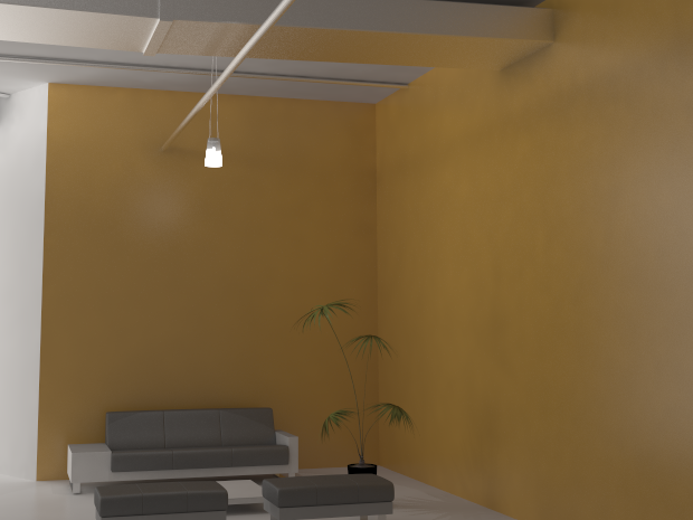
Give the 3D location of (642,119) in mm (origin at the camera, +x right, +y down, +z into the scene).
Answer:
(2143, -1024, 7225)

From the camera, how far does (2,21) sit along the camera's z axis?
740 cm

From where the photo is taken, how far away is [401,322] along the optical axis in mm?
11632

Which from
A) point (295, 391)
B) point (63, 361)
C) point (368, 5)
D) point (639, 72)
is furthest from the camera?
point (295, 391)

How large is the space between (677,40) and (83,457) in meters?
6.95

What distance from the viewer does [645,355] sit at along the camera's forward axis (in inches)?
283

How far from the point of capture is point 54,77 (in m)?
11.0

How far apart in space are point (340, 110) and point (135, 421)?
452 cm

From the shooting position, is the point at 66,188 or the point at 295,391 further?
the point at 295,391

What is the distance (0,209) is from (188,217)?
231 centimetres

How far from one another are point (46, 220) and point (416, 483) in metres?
5.07

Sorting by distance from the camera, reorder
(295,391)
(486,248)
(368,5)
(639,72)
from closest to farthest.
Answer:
(639,72) < (368,5) < (486,248) < (295,391)

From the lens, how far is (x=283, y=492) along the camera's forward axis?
8.12 m

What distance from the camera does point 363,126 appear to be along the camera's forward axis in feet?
41.0

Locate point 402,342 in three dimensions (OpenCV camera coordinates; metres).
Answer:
(0.65, 0.95, 11.59)

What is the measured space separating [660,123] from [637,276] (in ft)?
3.66

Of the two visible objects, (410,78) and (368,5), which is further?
(410,78)

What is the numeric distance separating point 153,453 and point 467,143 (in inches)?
179

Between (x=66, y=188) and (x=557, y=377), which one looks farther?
(x=66, y=188)

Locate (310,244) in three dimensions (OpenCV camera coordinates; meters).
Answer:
(-0.45, -0.19, 12.17)

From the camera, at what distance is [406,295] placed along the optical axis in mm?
11511

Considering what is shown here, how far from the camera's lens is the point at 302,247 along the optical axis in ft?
39.8

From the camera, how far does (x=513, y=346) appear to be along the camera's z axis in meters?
9.05
